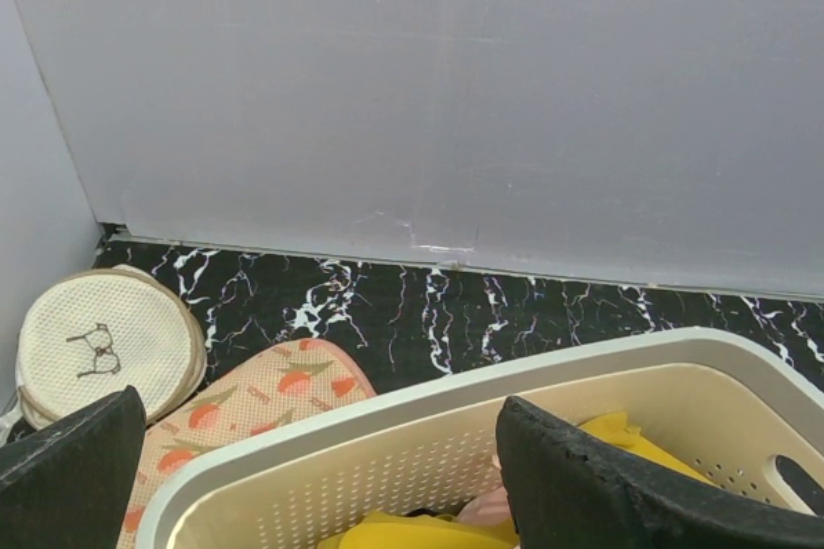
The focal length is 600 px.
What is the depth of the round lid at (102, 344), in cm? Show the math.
Real span ≈ 15.8 cm
Endpoints: (20, 344), (202, 344)
Span in the image = 202 - 20 = 182 px
Distance from the camera = focal length · real span / span in the image = 600 · 15.8 / 182 = 52.1 cm
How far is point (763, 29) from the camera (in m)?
0.470
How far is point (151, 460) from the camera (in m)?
0.476
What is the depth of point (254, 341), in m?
0.591
